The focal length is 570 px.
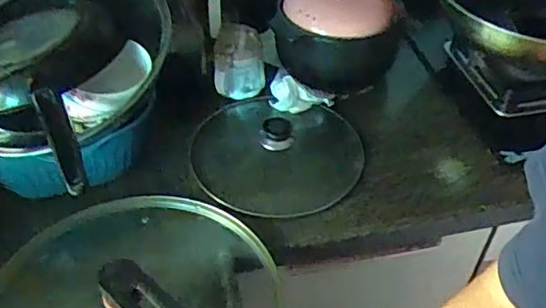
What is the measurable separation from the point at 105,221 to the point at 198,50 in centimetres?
30.6

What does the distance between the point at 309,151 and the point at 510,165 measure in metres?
0.306

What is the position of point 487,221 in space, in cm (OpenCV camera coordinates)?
(30.2, 9.4, 79.7)

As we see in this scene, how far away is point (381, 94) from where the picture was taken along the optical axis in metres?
1.013

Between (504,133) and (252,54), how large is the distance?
0.442 meters

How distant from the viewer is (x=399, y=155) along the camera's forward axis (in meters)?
0.870

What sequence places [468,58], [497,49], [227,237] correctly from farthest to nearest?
[468,58] → [497,49] → [227,237]

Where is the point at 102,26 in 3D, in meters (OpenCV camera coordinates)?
(-0.220, -0.165, 0.733)

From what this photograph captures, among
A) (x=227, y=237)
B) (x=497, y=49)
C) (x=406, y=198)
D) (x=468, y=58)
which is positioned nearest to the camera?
(x=227, y=237)

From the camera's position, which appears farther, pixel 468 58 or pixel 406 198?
pixel 468 58

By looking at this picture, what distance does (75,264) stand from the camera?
2.418 ft

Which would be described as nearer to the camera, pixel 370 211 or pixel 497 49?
pixel 370 211

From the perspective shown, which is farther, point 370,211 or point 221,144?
point 221,144

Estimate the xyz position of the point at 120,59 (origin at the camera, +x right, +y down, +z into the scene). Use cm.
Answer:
(-19.9, -12.3, 73.8)

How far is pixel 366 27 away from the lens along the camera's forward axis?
891 millimetres

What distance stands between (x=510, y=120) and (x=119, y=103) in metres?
0.641

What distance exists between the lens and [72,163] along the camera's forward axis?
23.05 inches

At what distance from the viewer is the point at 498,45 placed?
2.885 ft

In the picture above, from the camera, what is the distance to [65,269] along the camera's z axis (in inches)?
28.99

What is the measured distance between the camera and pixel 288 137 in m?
0.832

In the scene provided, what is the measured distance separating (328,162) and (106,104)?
33.7 cm

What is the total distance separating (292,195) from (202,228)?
136mm

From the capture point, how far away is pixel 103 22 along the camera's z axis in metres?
0.737
